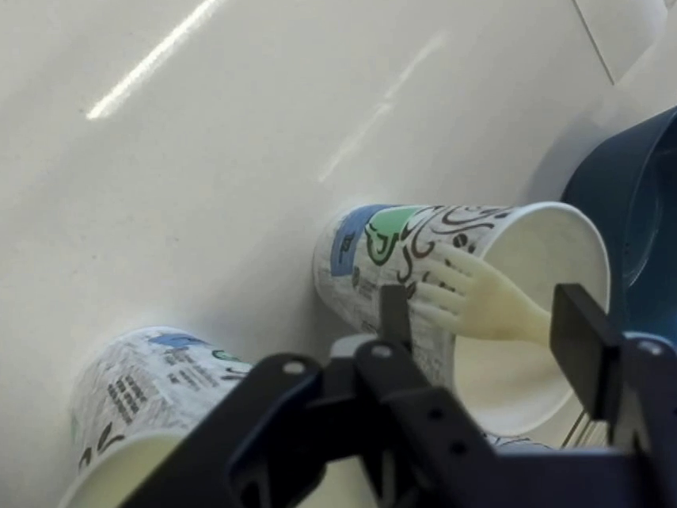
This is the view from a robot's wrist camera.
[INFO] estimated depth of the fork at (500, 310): 7.1 in.
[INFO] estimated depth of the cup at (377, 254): 8.8 in.
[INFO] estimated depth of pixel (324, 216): 11.1 in.
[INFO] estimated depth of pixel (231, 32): 9.5 in.
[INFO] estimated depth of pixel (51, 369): 9.1 in.
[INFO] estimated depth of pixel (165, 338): 9.0 in.
